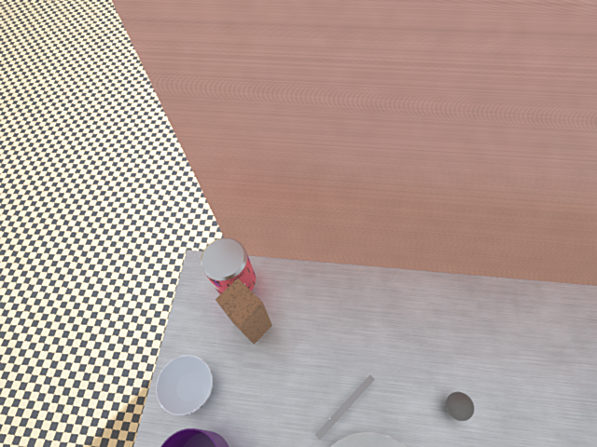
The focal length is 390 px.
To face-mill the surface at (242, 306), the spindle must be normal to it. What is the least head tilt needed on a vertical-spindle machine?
0 degrees

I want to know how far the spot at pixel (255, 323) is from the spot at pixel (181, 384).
17 centimeters

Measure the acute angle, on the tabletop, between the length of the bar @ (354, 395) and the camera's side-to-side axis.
43 degrees

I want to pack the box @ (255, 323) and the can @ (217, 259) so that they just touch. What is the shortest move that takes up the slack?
2 centimeters

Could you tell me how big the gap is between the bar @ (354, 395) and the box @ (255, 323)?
17 centimeters

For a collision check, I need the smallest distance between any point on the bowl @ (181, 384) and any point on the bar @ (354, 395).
17 centimeters

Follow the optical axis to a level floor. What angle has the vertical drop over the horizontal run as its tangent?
62 degrees

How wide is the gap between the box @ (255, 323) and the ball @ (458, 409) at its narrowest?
29 centimeters

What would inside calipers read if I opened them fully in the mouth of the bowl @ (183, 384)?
8 centimeters

